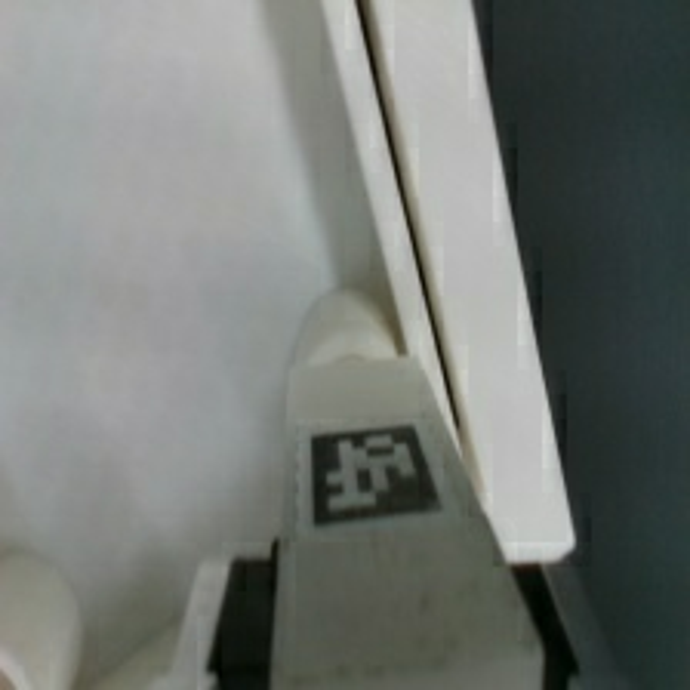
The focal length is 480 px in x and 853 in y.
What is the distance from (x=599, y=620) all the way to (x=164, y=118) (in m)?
0.170

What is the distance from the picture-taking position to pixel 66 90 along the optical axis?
0.439ft

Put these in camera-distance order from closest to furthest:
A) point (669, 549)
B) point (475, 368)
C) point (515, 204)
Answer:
point (475, 368) → point (515, 204) → point (669, 549)

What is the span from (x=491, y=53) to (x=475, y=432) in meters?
0.061

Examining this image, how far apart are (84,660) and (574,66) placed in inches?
7.38

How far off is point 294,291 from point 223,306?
2.1 centimetres

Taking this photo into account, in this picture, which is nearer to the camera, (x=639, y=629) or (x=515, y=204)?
(x=515, y=204)

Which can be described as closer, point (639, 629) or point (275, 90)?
point (275, 90)

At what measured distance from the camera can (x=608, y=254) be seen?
0.151 m

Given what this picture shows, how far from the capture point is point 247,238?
0.143m

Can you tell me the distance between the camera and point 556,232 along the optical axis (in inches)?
5.87

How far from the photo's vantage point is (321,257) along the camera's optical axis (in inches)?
5.71

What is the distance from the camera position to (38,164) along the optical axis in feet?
0.449

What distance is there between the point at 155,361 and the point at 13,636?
0.189ft

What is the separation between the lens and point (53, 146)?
13.6cm

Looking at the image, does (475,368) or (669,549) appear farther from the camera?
(669,549)

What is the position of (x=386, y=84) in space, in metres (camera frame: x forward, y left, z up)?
(0.113, -0.008, 0.033)

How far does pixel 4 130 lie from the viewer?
0.135 m

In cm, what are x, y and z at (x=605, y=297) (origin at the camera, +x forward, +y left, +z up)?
(15.3, -8.0, 0.7)

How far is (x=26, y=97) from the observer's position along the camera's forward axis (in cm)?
13.4

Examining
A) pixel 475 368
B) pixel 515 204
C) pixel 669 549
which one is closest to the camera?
pixel 475 368

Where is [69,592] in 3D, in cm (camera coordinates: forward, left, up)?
(15.9, 9.1, -4.6)
